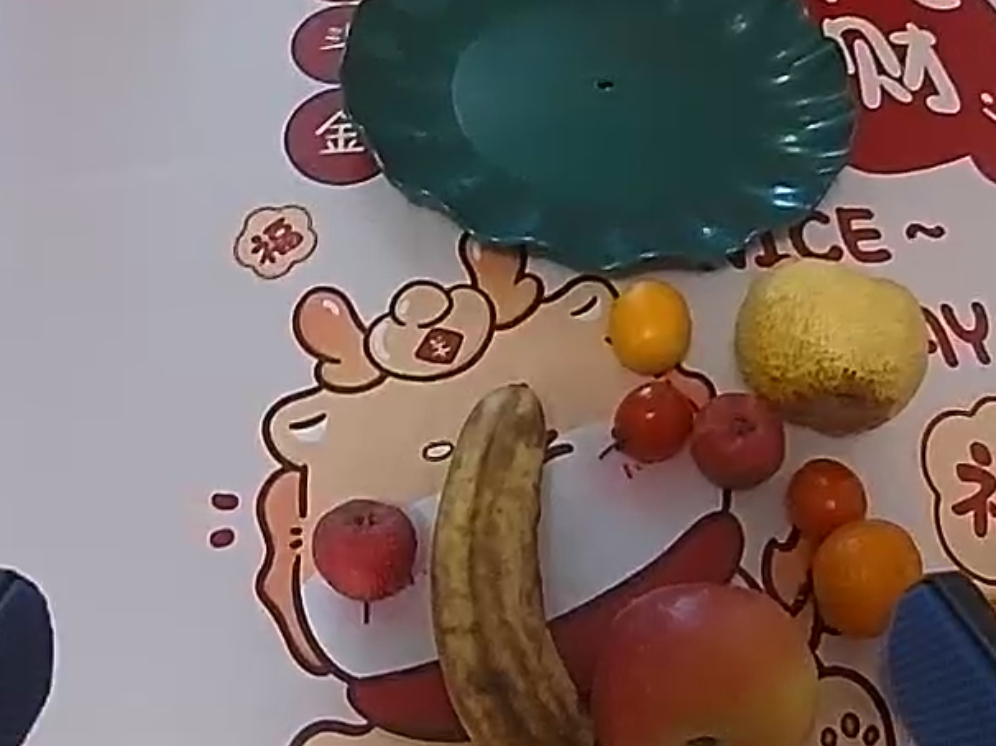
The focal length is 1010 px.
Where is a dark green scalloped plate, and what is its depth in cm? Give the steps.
Position in the image: (605, 97)
Edges: (350, 23), (845, 160)
Span in pixels = √((845 - 350)² + (160 - 23)²) = 514 px
True span ≈ 24.1 cm
Depth = focal length · true span / span in pixels = 1010 · 24.1 / 514 = 47.4 cm
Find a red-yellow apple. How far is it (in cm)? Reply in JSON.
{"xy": [705, 690], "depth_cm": 26.0}
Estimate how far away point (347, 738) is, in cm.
30.4
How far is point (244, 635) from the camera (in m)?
0.324
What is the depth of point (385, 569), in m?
0.318
